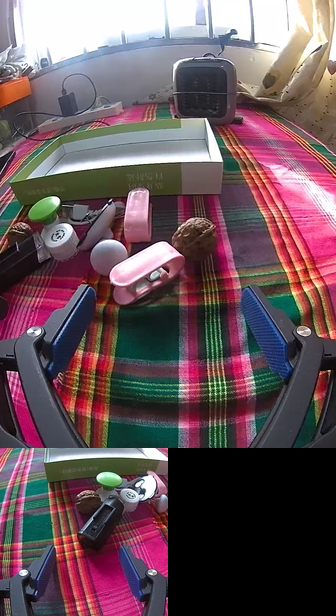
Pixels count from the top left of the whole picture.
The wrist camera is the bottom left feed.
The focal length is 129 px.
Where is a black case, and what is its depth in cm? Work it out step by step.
Position in the image: (100, 522)
Opposite edges: (92, 514), (112, 531)
Span in the image = √((112 - 92)² + (531 - 514)²) = 26 px
Physical span ≈ 2.7 cm
Distance from the camera = focal length · physical span / span in the image = 129 · 2.7 / 26 = 13.4 cm
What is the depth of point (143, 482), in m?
0.174
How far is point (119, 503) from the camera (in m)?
0.142
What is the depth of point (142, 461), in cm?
19.4
